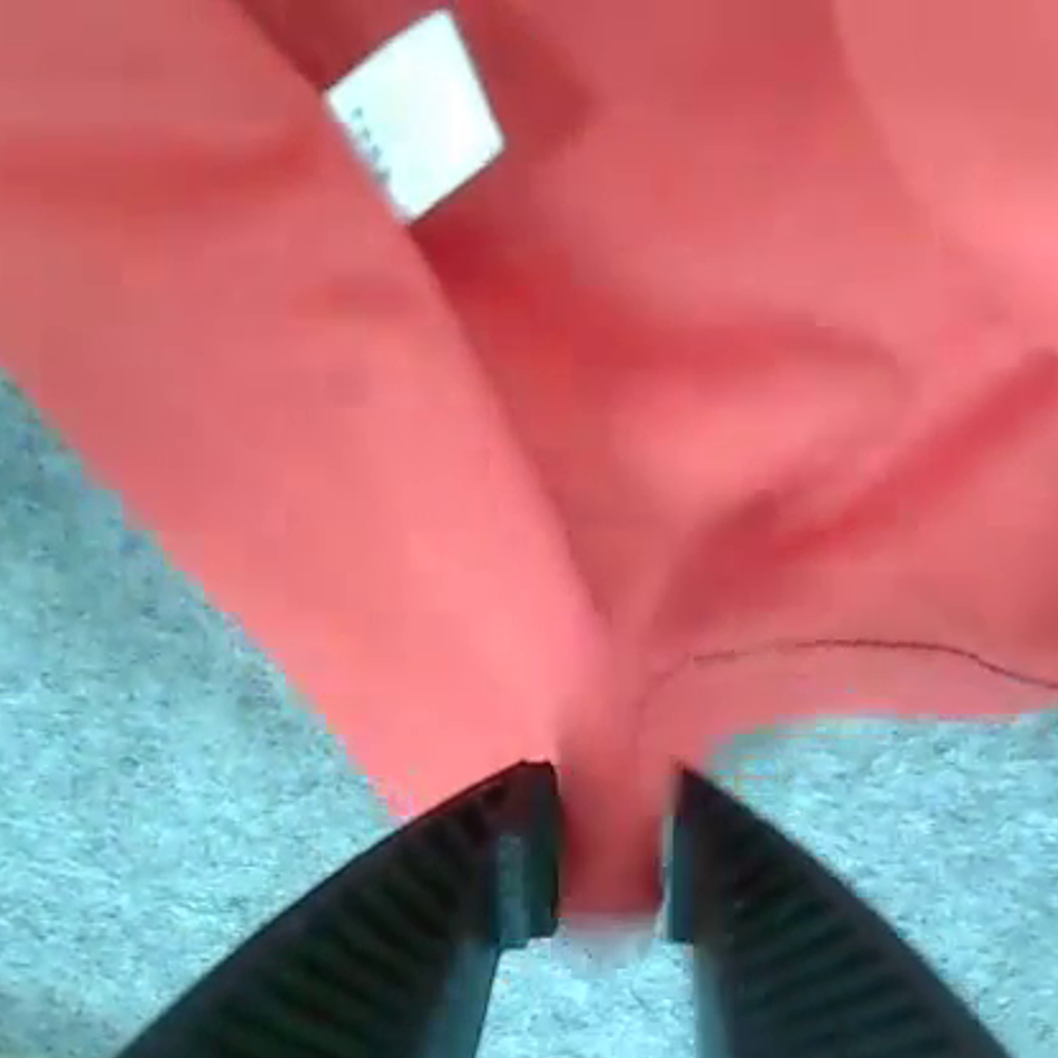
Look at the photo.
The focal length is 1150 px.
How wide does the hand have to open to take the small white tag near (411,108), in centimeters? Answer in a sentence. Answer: The physical width of the small white tag near (411,108) comes out to 1.4 cm.
